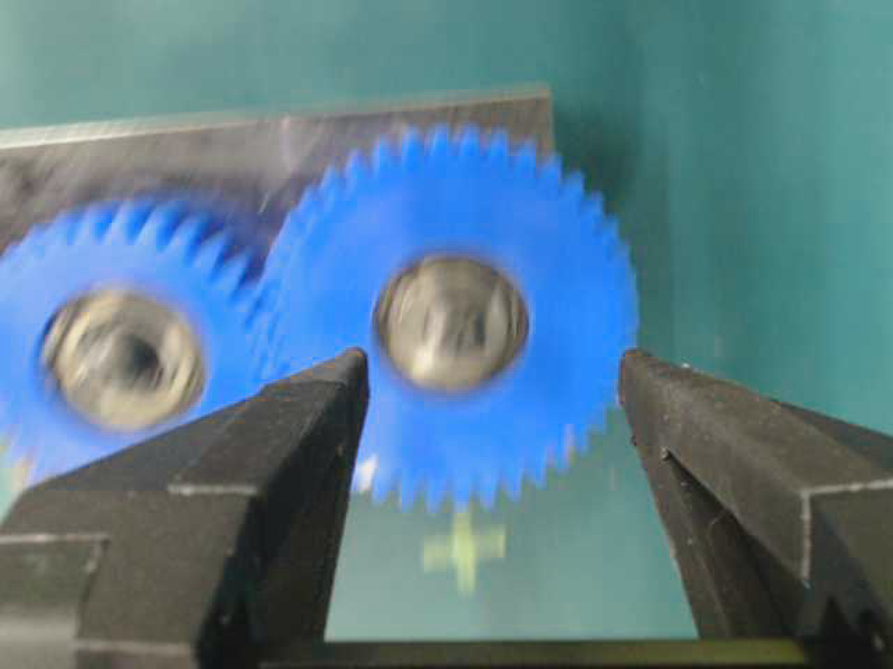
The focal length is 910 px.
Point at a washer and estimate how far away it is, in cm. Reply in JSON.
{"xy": [449, 321], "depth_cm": 18.4}
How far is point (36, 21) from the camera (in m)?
0.226
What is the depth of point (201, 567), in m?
0.075
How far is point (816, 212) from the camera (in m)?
0.266
